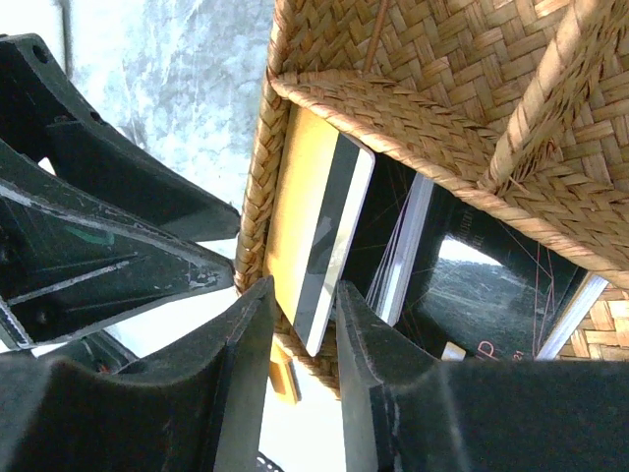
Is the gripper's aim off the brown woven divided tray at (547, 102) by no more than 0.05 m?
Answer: Nope
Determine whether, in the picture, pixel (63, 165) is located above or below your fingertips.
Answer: Above
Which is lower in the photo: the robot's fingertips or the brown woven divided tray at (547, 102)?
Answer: The robot's fingertips
